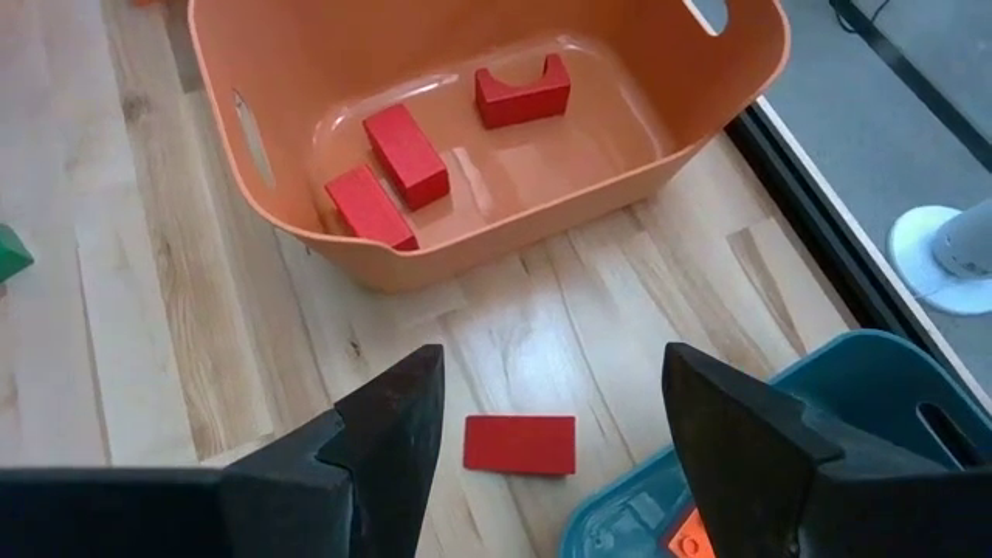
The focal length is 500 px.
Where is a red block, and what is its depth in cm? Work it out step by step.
Position in the image: (408, 155)
Opposite edges: (381, 110), (433, 200)
Apparent size = √((433 − 381)² + (200 − 110)²) = 104 px
True size ≈ 6.8 cm
Depth = focal length × true size / apparent size = 500 × 6.8 / 104 = 32.7 cm
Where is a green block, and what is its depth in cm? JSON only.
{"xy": [16, 256], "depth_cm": 30.8}
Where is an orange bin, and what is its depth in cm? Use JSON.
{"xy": [312, 62], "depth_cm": 32.8}
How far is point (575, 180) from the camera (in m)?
0.346
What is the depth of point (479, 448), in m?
0.283
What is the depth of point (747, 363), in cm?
30.8
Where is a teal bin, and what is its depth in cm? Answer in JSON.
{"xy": [870, 378], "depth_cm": 25.5}
